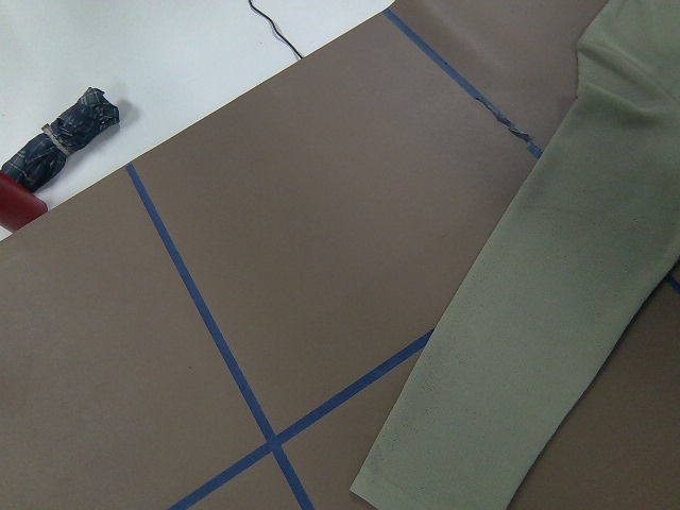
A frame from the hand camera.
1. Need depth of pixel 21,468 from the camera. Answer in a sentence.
Pixel 21,468 lies at roughly 50 cm from the camera.
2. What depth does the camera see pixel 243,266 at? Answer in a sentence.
In this image, the depth of pixel 243,266 is roughly 55 cm.
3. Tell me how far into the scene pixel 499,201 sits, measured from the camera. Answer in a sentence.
Measured from the camera, pixel 499,201 is 53 cm away.
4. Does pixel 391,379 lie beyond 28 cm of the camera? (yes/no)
Yes.
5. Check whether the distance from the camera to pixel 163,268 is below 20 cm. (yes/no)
No.
